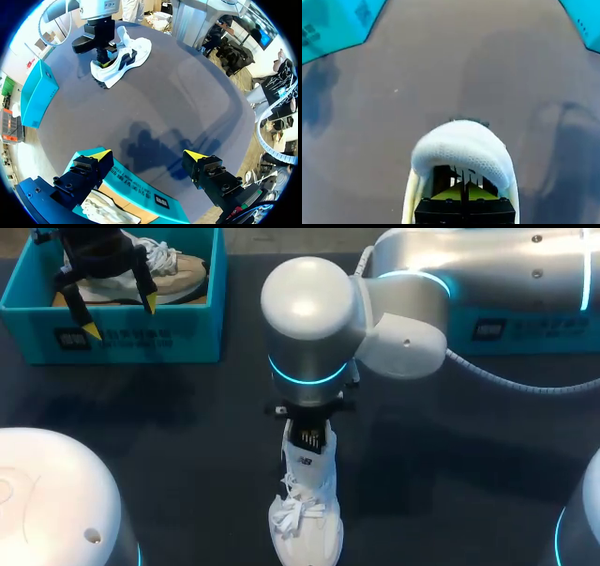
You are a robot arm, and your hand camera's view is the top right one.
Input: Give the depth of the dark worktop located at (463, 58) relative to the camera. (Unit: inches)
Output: 8.2 in
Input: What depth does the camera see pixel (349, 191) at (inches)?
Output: 6.5 in
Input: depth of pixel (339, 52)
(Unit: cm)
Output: 24.0 cm
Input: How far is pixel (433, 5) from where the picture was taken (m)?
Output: 0.254 m
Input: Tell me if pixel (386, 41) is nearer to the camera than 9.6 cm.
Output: nope
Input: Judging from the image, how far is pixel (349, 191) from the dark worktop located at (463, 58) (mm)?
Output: 235 mm
